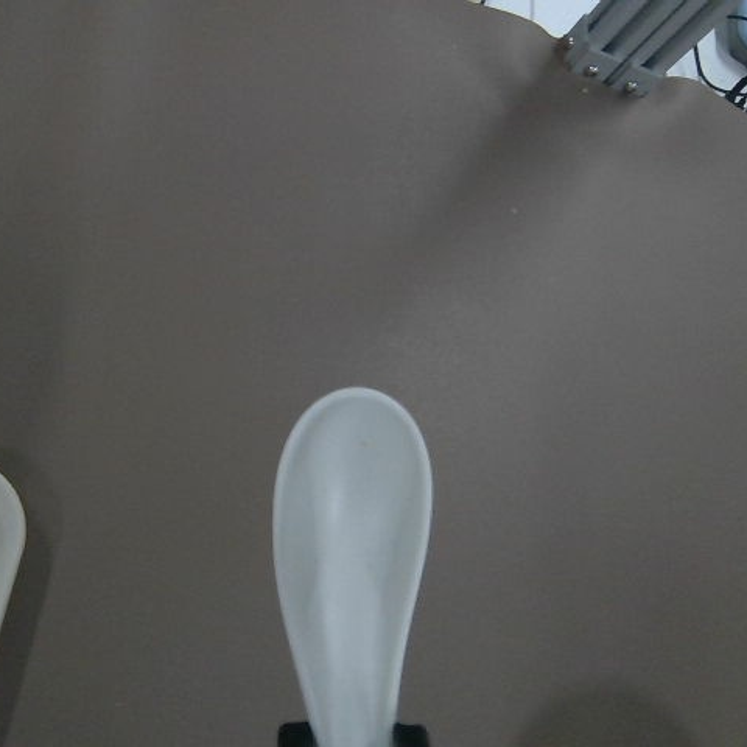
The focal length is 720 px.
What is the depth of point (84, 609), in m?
0.308
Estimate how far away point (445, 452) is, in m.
0.384
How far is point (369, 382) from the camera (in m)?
0.383
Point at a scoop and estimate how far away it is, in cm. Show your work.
Pixel: (355, 486)
Edge pixels: (275, 563), (421, 571)
Size in the image = √((421 - 275)² + (571 - 563)²) = 146 px
Physical size ≈ 3.7 cm
Distance from the camera = focal length × physical size / size in the image = 720 × 3.7 / 146 = 18.2 cm
